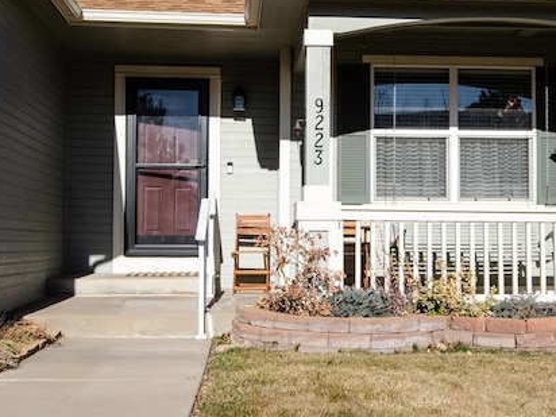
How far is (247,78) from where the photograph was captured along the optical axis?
8269 millimetres

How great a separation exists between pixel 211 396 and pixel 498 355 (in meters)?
2.24

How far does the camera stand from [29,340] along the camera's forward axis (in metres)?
5.66

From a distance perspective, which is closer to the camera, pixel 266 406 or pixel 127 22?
pixel 266 406

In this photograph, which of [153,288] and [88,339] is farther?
[153,288]

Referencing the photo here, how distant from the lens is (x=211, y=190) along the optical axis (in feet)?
27.0

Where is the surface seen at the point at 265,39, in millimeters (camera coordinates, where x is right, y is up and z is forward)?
(-131, 1731, 7594)

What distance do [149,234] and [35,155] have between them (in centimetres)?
157

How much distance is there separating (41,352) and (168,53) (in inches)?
151

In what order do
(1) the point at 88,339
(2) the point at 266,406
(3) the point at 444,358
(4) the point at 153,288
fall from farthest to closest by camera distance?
(4) the point at 153,288 → (1) the point at 88,339 → (3) the point at 444,358 → (2) the point at 266,406

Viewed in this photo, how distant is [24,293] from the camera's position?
22.8 ft

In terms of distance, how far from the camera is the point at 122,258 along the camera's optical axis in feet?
27.0

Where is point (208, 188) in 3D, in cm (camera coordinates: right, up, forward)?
(-76, 23, 826)

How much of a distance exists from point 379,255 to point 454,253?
2.83ft

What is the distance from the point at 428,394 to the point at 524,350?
158 centimetres

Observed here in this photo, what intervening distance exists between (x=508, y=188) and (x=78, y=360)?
4749 mm

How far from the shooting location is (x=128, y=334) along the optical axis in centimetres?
619

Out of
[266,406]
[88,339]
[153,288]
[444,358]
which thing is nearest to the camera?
[266,406]

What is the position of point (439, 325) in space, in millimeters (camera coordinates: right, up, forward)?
(1221, -889, 5580)

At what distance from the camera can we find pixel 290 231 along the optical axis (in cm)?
609

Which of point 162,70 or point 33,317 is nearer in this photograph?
point 33,317

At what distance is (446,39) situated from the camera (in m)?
7.81

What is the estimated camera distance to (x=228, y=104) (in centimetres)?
825
